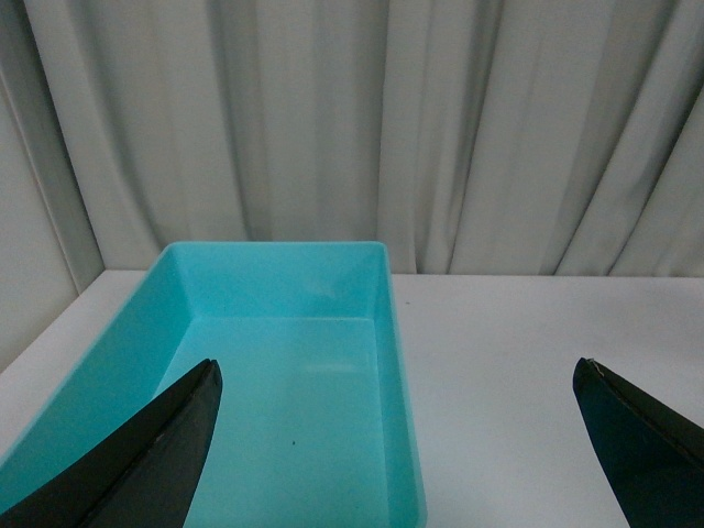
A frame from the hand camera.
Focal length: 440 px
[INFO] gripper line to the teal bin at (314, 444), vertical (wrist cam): 24.8cm down
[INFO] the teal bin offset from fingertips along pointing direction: 17.3cm
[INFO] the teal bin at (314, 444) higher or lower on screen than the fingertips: lower
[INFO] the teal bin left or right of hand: left
